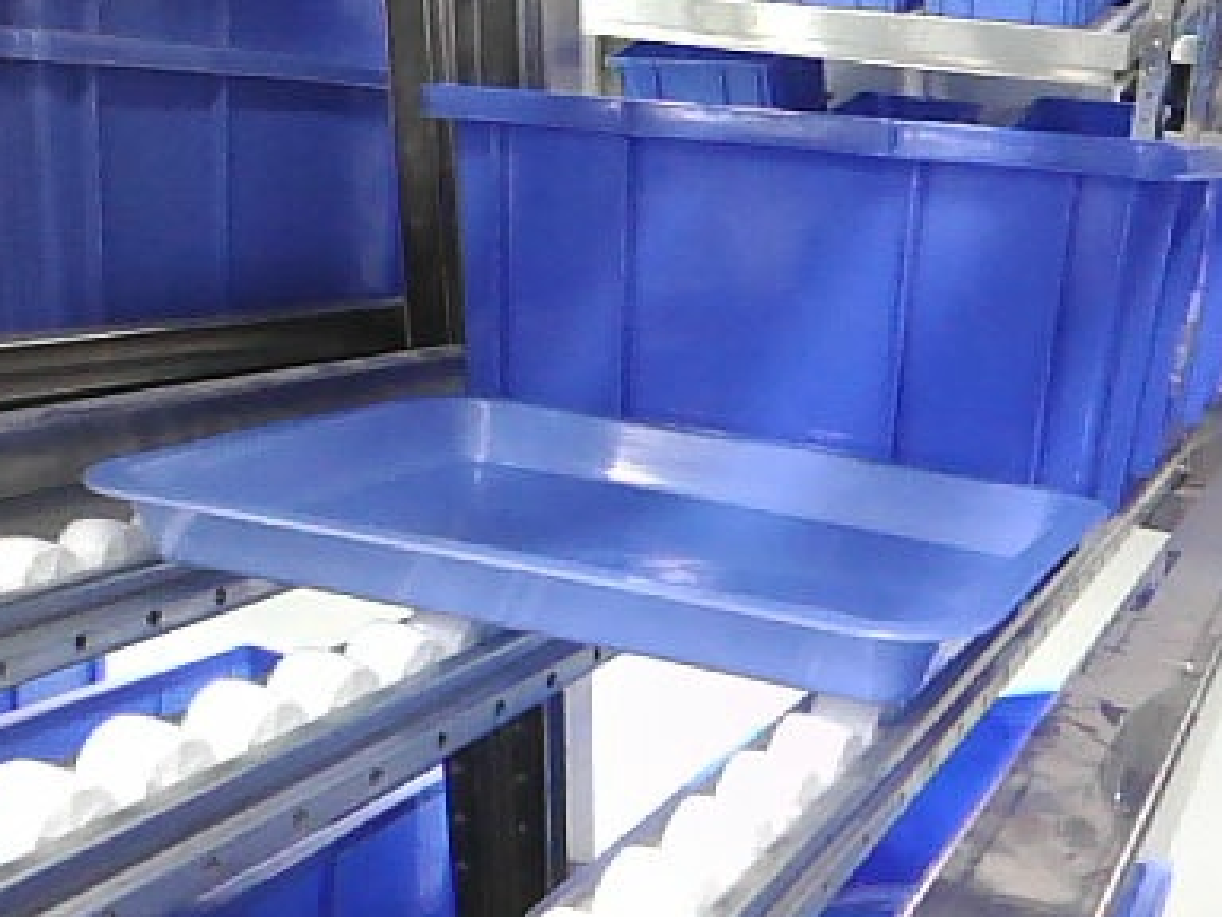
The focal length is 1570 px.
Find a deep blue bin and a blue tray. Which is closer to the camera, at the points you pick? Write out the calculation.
Deep blue bin: at (800, 275), depth ≈ 70.8 cm
Blue tray: at (793, 565), depth ≈ 63.1 cm
Compare the depths: 63.1 < 70.8
Answer: blue tray
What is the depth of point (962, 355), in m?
0.696
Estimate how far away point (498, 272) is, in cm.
76.1
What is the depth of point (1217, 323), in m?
0.853
